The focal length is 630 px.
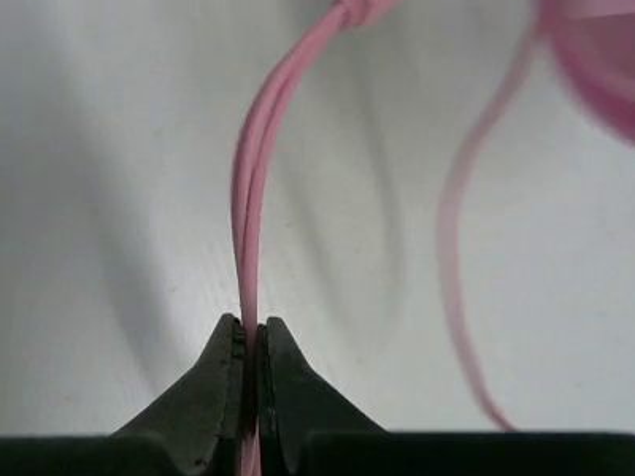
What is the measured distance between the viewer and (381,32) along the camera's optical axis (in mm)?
323

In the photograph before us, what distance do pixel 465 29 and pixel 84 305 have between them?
23.9cm

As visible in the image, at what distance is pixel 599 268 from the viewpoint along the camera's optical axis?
355 mm

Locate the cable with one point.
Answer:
(254, 181)

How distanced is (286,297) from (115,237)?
8.7 centimetres

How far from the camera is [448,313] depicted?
33.0 centimetres

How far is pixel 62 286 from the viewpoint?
0.278m

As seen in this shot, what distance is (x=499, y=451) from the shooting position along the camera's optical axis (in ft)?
0.115

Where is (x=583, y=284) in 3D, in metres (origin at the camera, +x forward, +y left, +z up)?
(0.352, -0.143, -0.025)

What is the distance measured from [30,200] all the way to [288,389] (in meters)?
0.222

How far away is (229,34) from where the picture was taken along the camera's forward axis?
0.987 feet

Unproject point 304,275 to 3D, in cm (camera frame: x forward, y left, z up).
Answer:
(30.9, 0.7, -1.8)

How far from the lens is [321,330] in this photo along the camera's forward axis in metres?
0.311

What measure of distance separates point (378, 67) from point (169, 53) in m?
0.106

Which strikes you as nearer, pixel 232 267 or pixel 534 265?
pixel 232 267

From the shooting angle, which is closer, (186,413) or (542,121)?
(186,413)

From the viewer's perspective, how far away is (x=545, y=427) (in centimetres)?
34.4

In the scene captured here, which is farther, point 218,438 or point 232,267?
point 232,267
